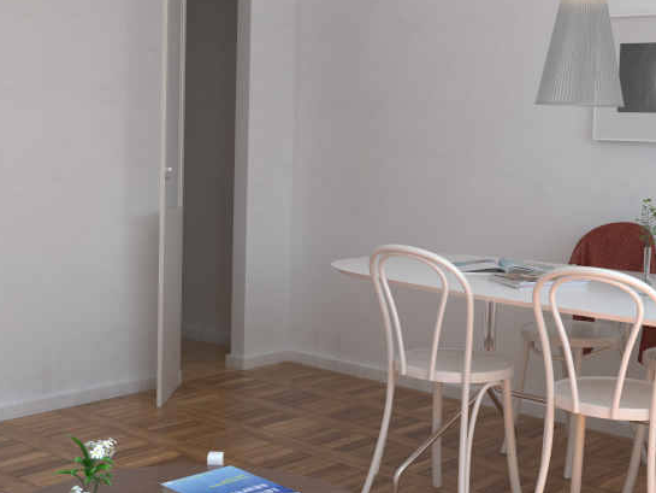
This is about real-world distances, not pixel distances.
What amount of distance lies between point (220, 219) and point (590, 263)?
2.51 m

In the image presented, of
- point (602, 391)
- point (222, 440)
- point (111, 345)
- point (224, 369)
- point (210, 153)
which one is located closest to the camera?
point (602, 391)

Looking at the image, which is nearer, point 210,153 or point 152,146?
point 152,146

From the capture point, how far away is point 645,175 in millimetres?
4389

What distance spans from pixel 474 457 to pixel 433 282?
3.30 feet

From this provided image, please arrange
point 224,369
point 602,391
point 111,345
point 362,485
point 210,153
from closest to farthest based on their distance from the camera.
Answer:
point 602,391 → point 362,485 → point 111,345 → point 224,369 → point 210,153

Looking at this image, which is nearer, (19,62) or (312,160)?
(19,62)

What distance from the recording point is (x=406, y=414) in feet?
15.8

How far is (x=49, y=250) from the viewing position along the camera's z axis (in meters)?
4.71

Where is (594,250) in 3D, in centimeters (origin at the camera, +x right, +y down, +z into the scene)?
(109, 2, 434)

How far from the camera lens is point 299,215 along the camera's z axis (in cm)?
576

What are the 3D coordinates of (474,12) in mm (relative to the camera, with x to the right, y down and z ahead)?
(684, -1088, 4909)

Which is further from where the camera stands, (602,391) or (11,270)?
(11,270)

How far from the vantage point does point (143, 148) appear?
5.03 meters

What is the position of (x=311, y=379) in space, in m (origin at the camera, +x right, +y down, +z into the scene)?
(-0.08, 0.67, 5.45)

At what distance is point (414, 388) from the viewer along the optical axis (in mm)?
5277

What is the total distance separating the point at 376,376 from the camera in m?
5.44

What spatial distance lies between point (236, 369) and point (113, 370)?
797 mm

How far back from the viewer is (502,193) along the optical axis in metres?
4.87

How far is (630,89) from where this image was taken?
436 centimetres

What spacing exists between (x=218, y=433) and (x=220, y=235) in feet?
6.30

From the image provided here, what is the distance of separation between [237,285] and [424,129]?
1.31m

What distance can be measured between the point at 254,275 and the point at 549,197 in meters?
1.70
